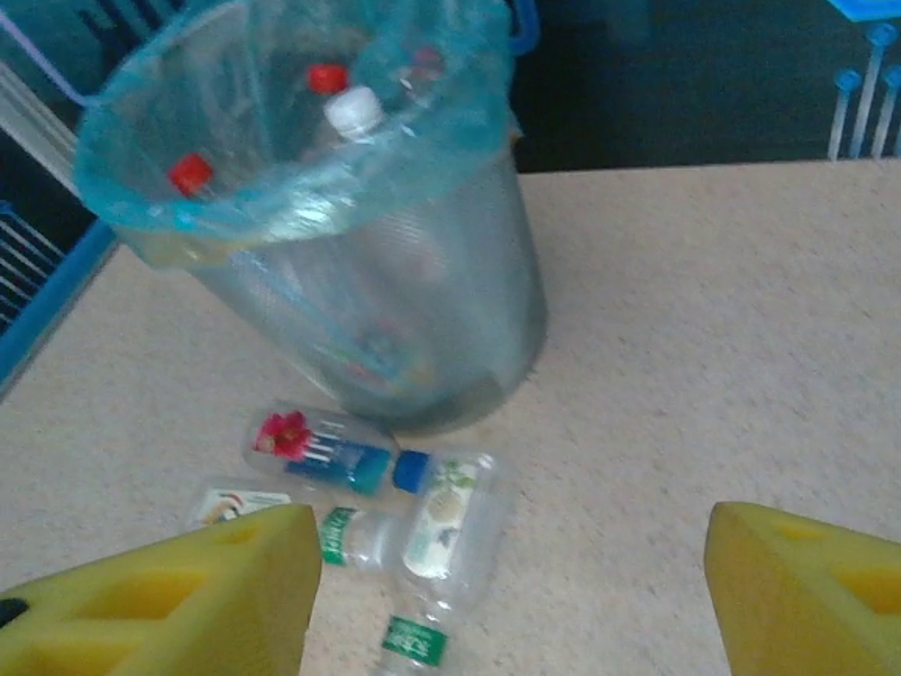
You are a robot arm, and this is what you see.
> Does moving the green-and-white label located at <444, 503> a short way to the right in the image take it farther from the pink flower label located at <289, 434>?
yes
> Someone who gets it wrong says the green-and-white label located at <444, 503> is on which side of the gripper in the camera view, left or right?
right
> To group a napkin with the pink flower label located at <289, 434>, which side of the photo, left or right, should it be placed on?
left
